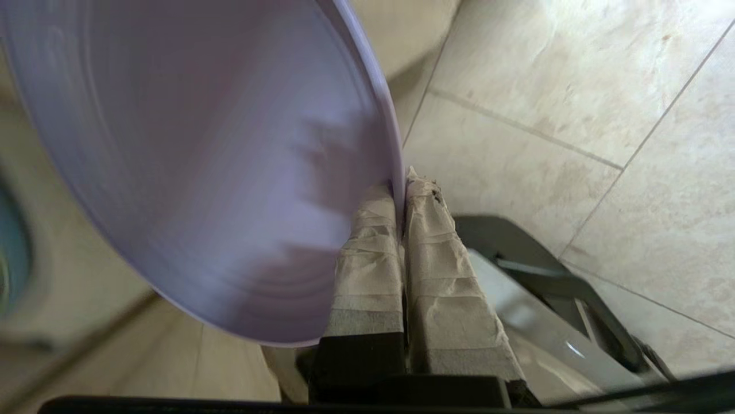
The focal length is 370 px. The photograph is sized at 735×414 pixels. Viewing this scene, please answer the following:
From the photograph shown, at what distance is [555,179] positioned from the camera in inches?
23.98

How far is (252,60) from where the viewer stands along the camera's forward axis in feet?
0.488

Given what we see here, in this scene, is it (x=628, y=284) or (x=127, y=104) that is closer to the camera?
(x=127, y=104)

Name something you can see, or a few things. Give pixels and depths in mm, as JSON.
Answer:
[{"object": "tiled floor", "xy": [574, 103], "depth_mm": 556}]

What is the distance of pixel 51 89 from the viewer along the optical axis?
0.166 meters

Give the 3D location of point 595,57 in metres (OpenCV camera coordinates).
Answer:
(0.325, -0.218, 0.525)

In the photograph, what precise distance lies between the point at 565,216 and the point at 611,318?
22.4cm

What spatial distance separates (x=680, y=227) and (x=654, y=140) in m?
0.155

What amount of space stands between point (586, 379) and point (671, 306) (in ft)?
1.072

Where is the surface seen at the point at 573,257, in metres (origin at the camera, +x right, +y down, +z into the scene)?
(0.364, 0.087, 0.653)

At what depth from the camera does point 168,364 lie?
4.014 feet

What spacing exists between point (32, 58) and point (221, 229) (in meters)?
0.108

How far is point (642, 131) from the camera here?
1.782ft

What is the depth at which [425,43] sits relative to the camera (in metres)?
0.348

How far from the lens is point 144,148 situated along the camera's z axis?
0.608 feet

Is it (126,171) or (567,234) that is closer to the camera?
(126,171)

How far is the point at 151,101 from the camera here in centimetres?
17.4

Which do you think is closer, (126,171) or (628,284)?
(126,171)
